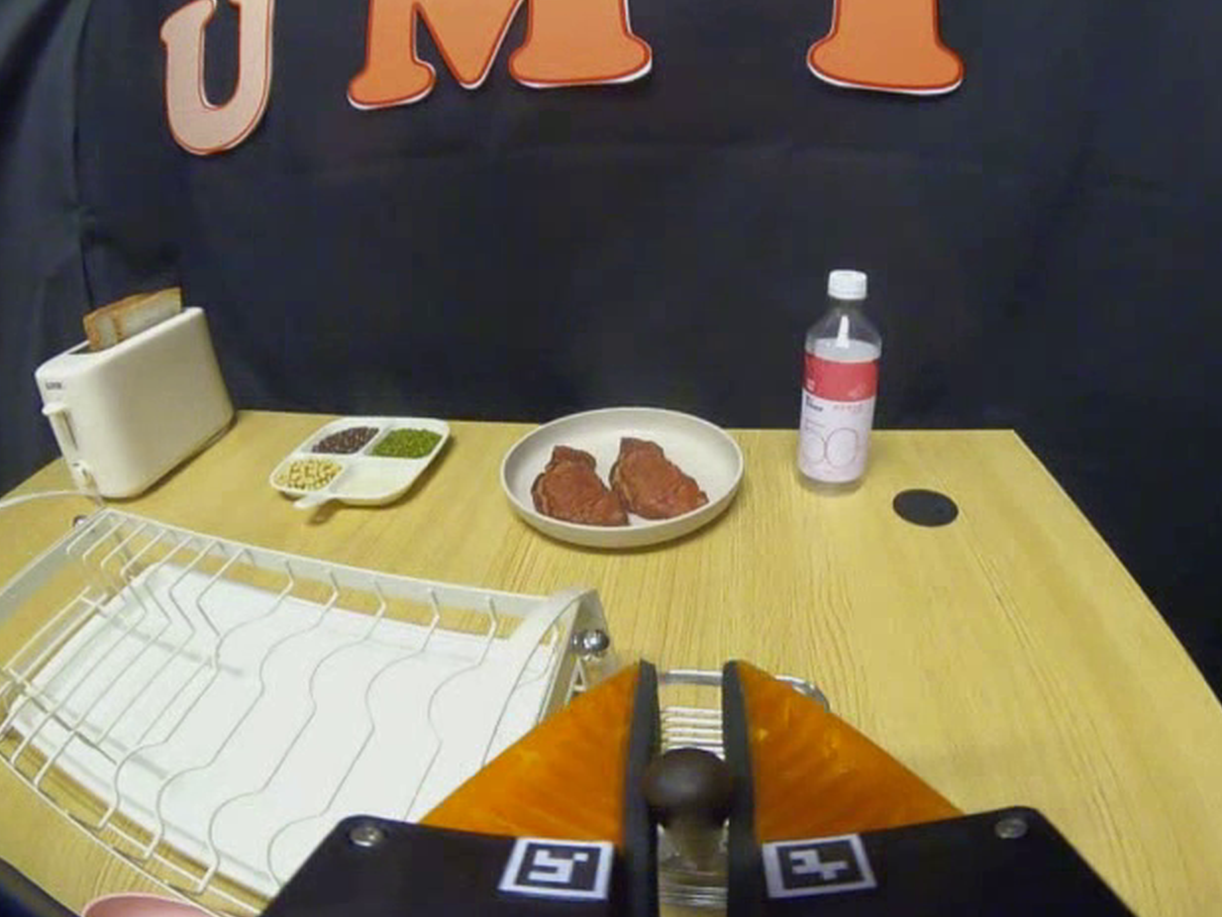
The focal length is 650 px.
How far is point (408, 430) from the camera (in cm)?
58.6
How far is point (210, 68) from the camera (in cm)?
56.5
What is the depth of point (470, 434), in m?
0.61
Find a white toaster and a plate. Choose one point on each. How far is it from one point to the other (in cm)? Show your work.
White toaster: pixel (133, 397), depth ≈ 44.4 cm
Plate: pixel (591, 432), depth ≈ 57.8 cm
Difference in the image plane ≈ 43.2 cm
Depth difference = 57.8 − 44.4 = 13.4 cm
Straight-line distance = √(difference in the image plane² + depth difference²) = √(43.2² + 13.4²) = 45.2 cm
